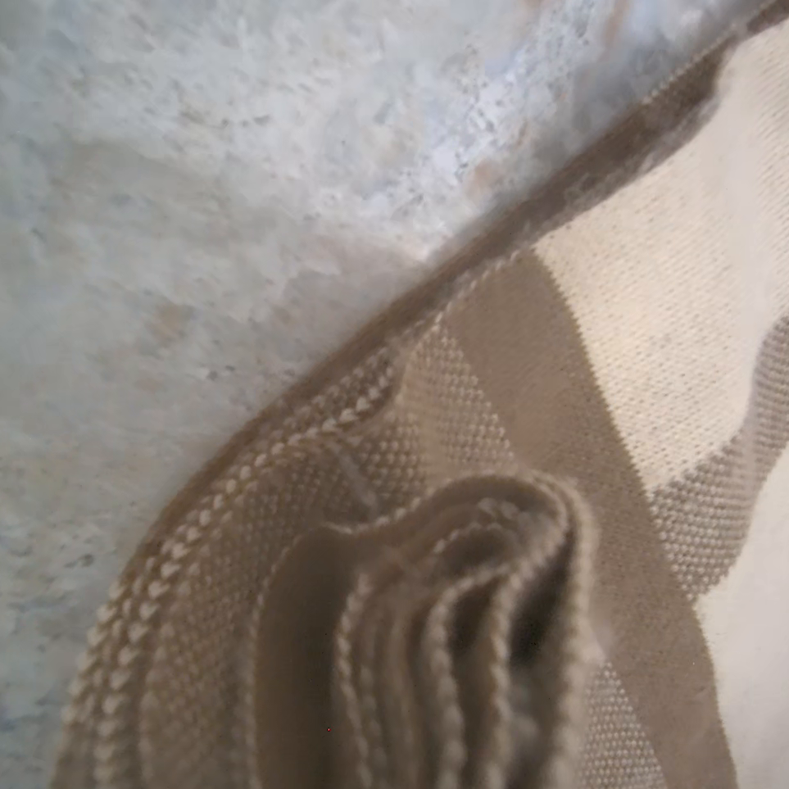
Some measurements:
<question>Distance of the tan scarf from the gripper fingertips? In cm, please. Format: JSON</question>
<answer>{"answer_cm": 7.5}</answer>
